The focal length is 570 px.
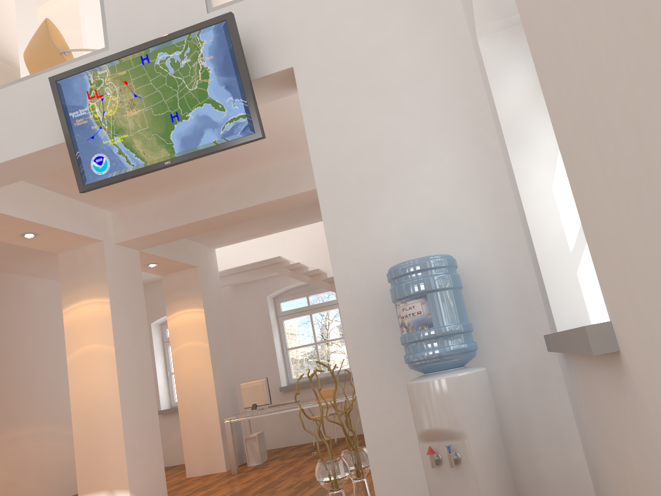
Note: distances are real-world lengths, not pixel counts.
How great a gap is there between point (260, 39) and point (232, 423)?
6.29 meters

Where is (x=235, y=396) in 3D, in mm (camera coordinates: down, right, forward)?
(2306, -1472, 8910)

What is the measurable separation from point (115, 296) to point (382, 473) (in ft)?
14.5

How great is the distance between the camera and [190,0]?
4.06m

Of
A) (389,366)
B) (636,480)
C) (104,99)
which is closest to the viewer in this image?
(636,480)

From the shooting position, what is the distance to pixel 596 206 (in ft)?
4.52

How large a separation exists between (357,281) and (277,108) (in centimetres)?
234

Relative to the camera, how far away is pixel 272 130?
5548 millimetres

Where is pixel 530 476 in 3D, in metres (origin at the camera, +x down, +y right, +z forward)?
(1.19, 1.04, 2.98)

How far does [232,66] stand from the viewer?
3.66 meters

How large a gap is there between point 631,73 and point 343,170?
266cm

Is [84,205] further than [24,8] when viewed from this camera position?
Yes

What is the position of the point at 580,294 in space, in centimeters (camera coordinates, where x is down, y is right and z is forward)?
(22, 121, 277)

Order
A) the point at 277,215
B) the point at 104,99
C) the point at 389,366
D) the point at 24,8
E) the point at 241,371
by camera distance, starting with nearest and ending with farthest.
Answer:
the point at 389,366 → the point at 104,99 → the point at 24,8 → the point at 277,215 → the point at 241,371

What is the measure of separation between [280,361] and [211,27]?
24.5ft

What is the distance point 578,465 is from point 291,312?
7893mm

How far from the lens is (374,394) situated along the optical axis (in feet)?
10.7

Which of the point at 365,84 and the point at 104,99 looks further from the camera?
the point at 104,99

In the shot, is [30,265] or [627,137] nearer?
[627,137]

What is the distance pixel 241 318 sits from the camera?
10454 millimetres

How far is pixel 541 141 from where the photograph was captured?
116 inches

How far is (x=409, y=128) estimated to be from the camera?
3.47 m

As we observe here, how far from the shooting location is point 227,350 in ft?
29.6
